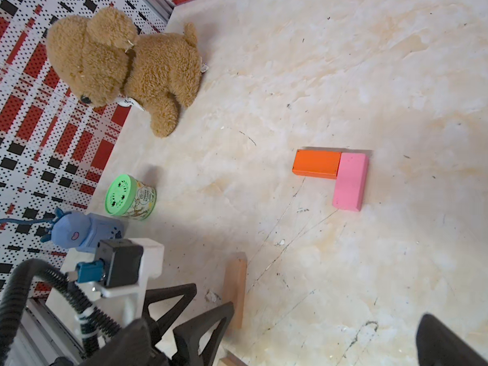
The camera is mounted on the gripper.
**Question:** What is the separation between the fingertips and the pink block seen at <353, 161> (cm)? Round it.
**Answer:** Looks like 24cm.

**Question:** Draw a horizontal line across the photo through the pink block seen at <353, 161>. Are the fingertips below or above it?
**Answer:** In the photo, the fingertips are below the pink block seen at <353, 161>.

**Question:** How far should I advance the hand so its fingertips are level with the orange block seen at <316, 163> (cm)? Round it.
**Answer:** Close to 24cm.

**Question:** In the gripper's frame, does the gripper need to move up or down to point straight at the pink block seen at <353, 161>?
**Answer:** To aim directly at the pink block seen at <353, 161>, the end effector must shift, in its own frame, down.

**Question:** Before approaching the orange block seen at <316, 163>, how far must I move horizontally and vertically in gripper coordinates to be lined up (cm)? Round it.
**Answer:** Move the gripper 5cm to the right and 4cm down.

